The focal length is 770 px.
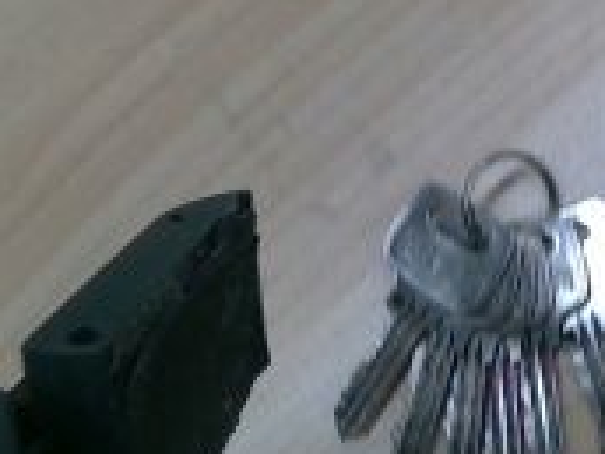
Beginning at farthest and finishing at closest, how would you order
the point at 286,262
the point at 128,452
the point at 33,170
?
1. the point at 33,170
2. the point at 286,262
3. the point at 128,452

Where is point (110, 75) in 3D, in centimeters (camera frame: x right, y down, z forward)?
(-4.3, -3.5, 18.7)

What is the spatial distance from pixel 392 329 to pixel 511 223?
0.031 m

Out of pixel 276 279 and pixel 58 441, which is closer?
pixel 58 441

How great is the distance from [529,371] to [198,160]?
3.31 inches

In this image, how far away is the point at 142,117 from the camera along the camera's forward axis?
0.182 metres

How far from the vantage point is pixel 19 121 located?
19.3 cm

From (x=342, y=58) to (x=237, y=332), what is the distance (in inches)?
3.45

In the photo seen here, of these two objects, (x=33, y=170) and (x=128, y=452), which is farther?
(x=33, y=170)

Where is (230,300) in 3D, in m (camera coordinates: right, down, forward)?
(-0.008, 0.009, 0.094)

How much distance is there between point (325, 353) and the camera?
156mm

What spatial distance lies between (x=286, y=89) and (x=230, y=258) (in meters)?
0.084

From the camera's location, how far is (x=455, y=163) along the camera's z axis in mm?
153

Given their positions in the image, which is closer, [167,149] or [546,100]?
[546,100]

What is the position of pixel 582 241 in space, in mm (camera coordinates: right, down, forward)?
(54, 3, 141)

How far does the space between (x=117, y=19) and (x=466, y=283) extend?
104 mm

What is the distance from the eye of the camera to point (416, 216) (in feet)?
0.505

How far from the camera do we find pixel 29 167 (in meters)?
0.189

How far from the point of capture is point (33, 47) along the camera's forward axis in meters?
0.196

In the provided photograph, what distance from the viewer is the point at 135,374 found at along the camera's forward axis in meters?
0.073

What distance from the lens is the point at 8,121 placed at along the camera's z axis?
19.4cm

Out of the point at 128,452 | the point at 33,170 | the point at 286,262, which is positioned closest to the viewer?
the point at 128,452
